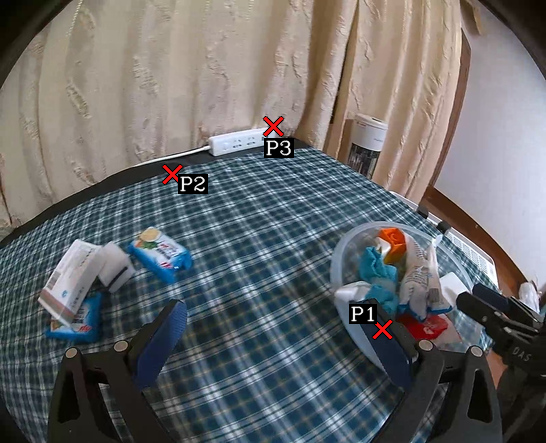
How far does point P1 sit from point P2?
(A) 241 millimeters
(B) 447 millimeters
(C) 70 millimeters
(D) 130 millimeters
(B)
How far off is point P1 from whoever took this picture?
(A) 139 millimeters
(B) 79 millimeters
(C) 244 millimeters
(B)
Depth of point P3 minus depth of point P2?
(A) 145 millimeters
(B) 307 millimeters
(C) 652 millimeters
(A)
